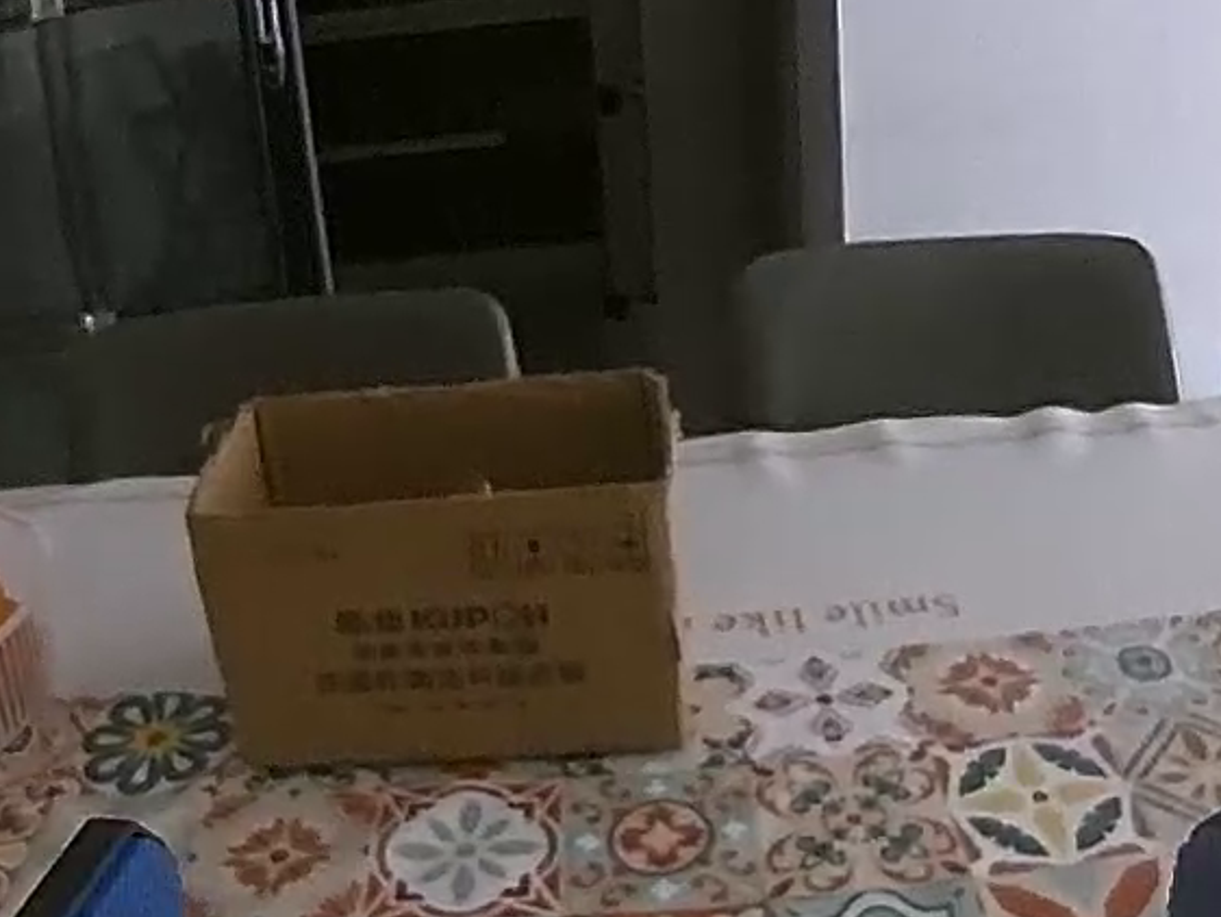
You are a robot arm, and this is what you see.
Question: I'd like to know the width of the cardboard box at [439, 572]. Give it in centimeters.
Answer: Around 23 cm.

Question: how far away is the cardboard box at [439, 572] from the camera in this shot
Give it in centimeters.
Answer: Around 61 cm.

